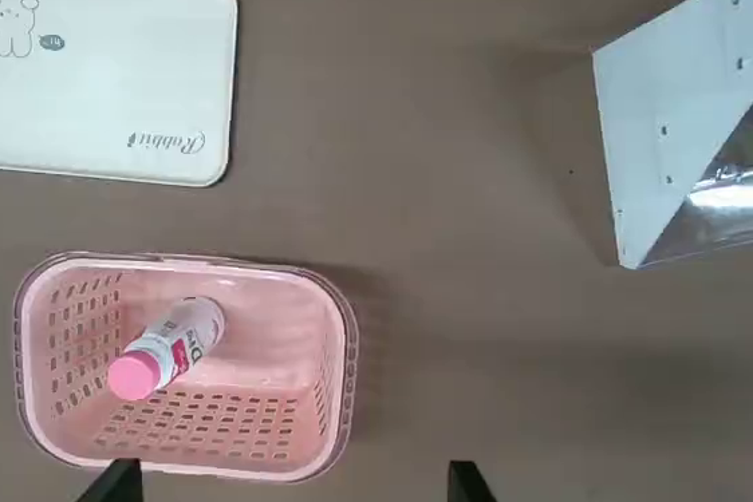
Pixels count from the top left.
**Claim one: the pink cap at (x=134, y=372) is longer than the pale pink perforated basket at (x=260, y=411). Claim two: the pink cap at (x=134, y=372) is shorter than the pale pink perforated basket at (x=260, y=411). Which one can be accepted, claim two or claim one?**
claim two

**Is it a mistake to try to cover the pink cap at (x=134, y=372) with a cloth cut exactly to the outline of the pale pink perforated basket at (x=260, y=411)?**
no

